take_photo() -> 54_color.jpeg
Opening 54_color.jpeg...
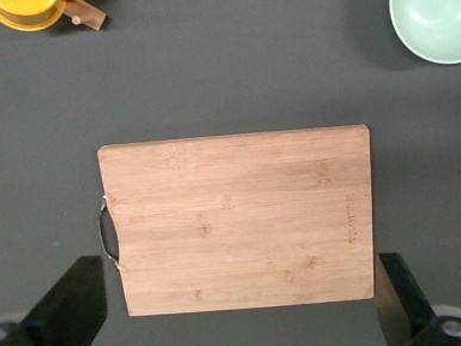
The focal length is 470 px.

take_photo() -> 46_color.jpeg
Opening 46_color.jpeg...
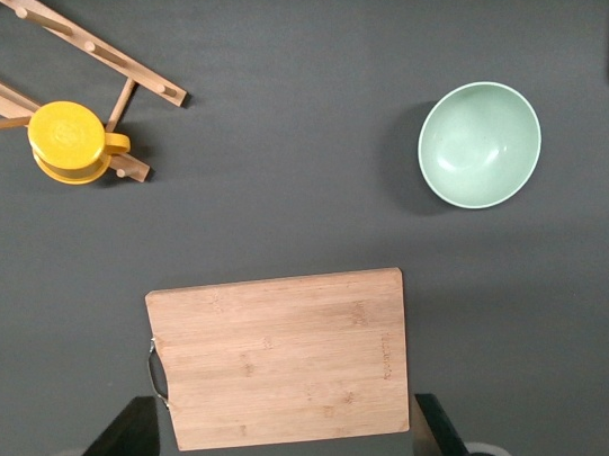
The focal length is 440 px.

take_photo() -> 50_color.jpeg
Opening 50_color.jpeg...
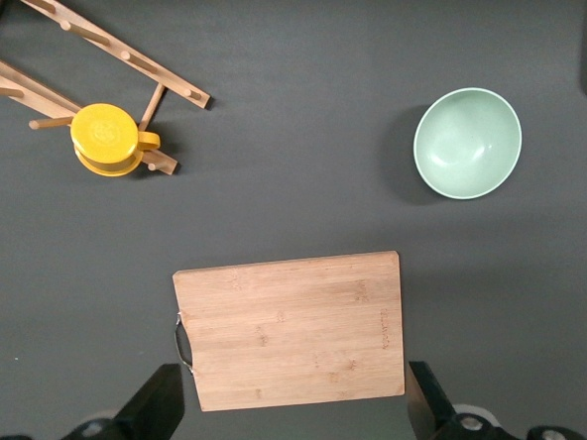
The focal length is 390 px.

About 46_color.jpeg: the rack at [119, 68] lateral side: left
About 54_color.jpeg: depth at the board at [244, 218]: 58.4 cm
